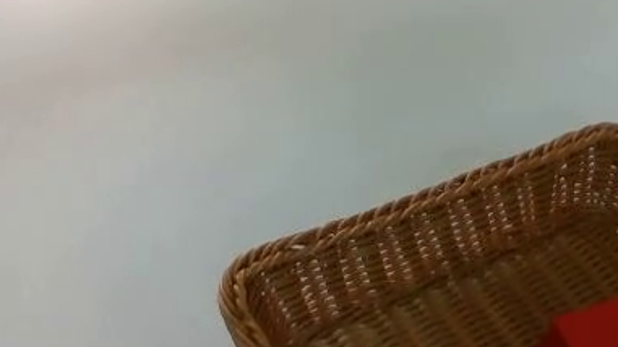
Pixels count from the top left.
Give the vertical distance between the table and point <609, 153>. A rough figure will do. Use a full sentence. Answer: Point <609, 153> is 54mm above the table.
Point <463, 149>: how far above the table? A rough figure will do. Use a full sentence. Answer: Point <463, 149> is 0mm above the table.
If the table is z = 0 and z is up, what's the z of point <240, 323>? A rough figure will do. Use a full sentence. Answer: Measured up from the table, point <240, 323> is at 66mm.
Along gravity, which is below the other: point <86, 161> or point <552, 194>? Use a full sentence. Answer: Of point <86, 161> and point <552, 194>, point <86, 161> is lower.
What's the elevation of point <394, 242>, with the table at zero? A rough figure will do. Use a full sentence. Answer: Relative to the table, the height of point <394, 242> is 45mm.
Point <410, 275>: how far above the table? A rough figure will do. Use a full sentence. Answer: Point <410, 275> is 19mm above the table.
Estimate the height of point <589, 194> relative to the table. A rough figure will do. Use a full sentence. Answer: Measured up from the table, point <589, 194> is at 26mm.
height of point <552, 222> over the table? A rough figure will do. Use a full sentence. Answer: Point <552, 222> is 15mm above the table.
